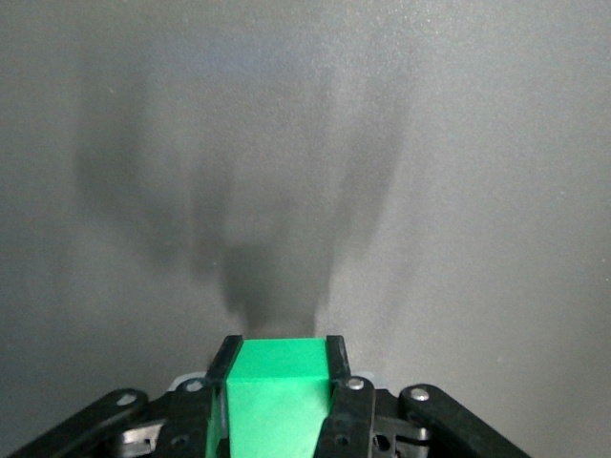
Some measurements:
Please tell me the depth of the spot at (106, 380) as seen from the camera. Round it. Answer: 0.19 metres
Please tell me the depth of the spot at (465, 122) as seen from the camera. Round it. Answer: 0.17 metres
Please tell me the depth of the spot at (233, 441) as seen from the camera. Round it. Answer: 0.12 metres
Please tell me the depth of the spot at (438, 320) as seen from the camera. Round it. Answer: 0.19 metres
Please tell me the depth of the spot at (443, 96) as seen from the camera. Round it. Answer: 0.16 metres
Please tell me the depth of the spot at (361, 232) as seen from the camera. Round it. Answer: 0.18 metres
